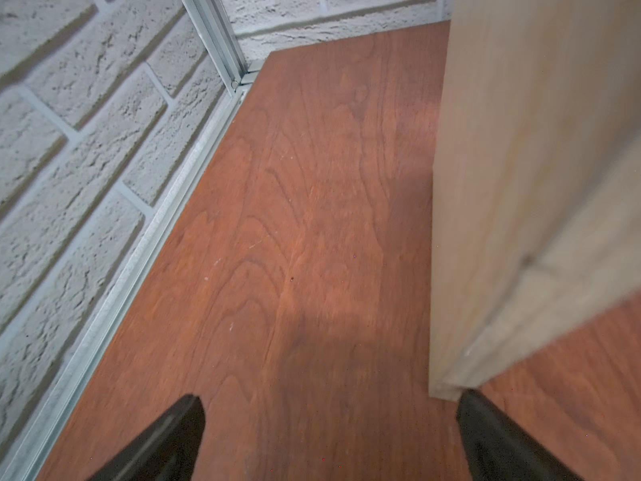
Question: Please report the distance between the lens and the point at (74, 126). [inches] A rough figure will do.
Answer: roughly 10in

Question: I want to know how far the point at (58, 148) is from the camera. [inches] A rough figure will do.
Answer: roughly 9in

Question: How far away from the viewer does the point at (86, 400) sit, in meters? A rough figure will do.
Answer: roughly 0.18m

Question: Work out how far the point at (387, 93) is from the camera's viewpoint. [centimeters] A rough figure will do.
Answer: roughly 26cm

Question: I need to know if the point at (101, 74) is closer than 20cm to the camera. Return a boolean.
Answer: false

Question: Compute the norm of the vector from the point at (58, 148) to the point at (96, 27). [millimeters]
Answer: roughly 115mm

